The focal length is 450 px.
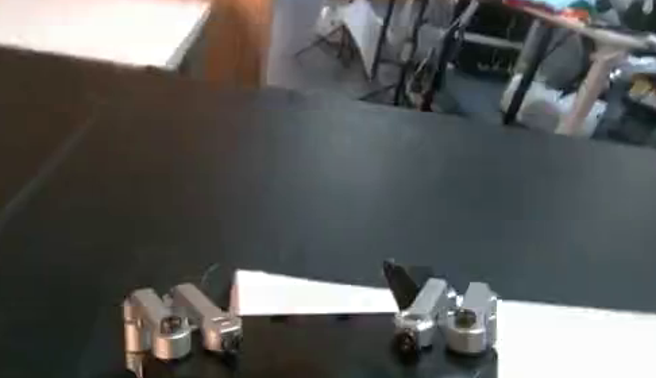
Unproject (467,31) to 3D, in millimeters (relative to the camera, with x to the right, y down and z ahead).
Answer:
(1192, -1358, 3901)

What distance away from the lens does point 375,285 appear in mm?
312

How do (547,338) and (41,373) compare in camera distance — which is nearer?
(41,373)

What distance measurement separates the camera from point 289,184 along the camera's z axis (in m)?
0.39

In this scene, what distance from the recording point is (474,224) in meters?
0.40

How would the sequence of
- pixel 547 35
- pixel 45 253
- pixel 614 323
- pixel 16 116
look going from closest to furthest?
pixel 45 253, pixel 614 323, pixel 16 116, pixel 547 35

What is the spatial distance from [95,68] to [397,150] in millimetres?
370

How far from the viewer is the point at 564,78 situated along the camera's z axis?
120.08 inches

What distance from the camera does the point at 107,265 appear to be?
0.27m

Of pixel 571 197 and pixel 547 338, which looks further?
pixel 571 197

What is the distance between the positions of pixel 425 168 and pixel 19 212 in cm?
36.0

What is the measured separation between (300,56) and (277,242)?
324.3cm

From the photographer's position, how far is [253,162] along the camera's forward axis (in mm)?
406

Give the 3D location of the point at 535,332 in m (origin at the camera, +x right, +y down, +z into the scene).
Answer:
(0.129, 0.090, 0.298)

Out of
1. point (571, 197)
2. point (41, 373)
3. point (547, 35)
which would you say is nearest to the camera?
point (41, 373)

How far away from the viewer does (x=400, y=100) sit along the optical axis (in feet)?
8.75

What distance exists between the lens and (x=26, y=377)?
0.20 m

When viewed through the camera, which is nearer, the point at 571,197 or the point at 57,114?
the point at 57,114

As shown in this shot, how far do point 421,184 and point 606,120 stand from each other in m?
3.31

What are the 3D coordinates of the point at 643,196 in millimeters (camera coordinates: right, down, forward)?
(334, 7, 511)

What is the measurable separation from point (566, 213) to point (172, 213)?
0.36m

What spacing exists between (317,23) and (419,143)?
146.96 inches

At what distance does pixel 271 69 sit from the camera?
3.03 m
